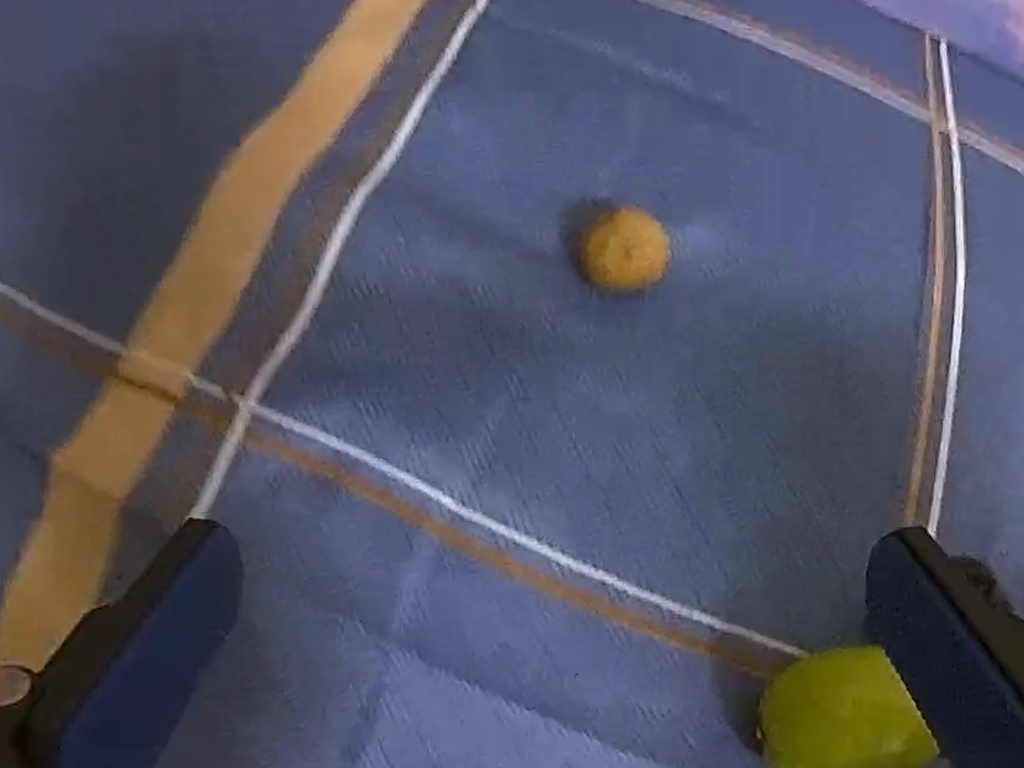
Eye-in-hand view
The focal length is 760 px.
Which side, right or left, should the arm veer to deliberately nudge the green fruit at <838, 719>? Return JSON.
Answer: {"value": "right"}
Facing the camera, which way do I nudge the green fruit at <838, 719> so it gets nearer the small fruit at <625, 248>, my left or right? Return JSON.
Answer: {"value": "right"}
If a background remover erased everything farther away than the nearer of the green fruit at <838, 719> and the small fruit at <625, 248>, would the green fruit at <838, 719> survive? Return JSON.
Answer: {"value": "yes"}
